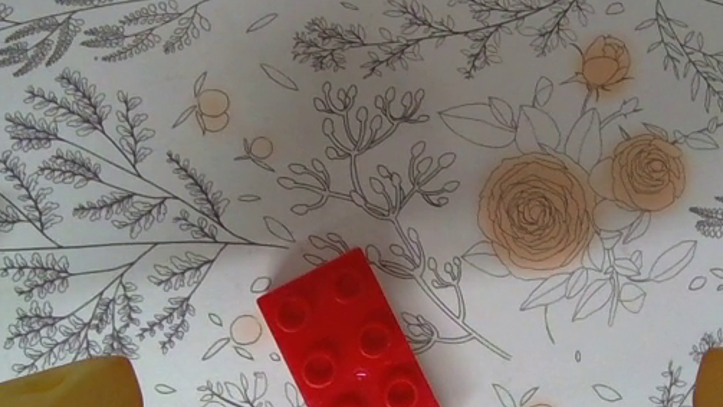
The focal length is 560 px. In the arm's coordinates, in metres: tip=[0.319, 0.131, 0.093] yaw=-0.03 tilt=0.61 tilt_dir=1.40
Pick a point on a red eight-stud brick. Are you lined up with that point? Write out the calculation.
Red eight-stud brick: at (360, 378)
Spot straight below the gripper: (396, 337)
Gap right in the image ≈ -0.010 m
Gap up in the image ≈ -0.011 m
Image right, in the arm's axes = (cos(yaw), sin(yaw)) = (cos(-0.03), sin(-0.03)) = (1.000, -0.030)
Image up, in the arm's axes = (-sin(yaw), cos(yaw)) = (0.030, 1.000)
Move = gap right × image right + gap up × image up = -0.010 × (1.000, -0.030) + (-0.011) × (0.030, 1.000) = (-0.010, -0.011) m
Target = tip + move = (0.319, 0.131) + (-0.010, -0.011) = (0.309, 0.120) m
Distance to move = √((-0.010)² + (-0.011)²) = 0.015 m
Lined up (within 0.02 m)? 0.015 < 0.02, so yes
